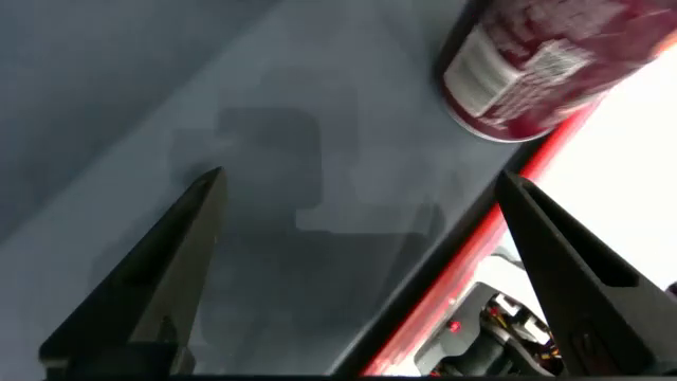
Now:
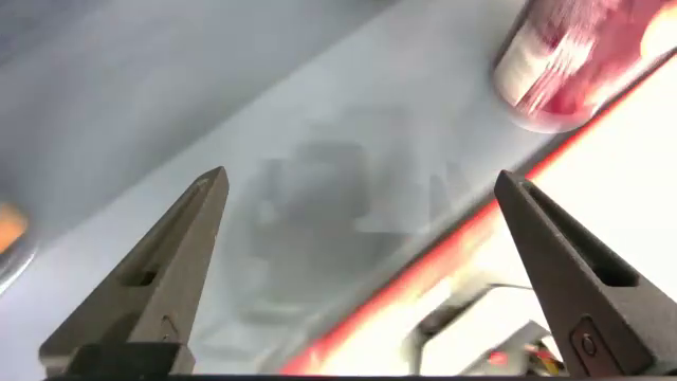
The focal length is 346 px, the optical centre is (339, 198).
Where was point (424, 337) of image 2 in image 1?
out of view
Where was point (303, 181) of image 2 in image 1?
hidden
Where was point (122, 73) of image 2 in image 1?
out of view
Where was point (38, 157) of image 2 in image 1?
out of view
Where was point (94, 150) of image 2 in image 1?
out of view
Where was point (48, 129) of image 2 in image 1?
out of view
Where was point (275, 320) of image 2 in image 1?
out of view
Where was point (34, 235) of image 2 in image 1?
out of view
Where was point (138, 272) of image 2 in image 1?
on the gripper
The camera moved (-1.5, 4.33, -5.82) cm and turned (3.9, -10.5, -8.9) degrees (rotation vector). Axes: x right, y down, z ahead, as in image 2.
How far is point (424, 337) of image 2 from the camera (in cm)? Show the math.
In image 1: out of view, so can't triangulate
Depth ~ 18.2 cm
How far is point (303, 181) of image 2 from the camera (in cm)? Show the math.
In image 1: hidden, so can't triangulate
Depth ~ 20.5 cm
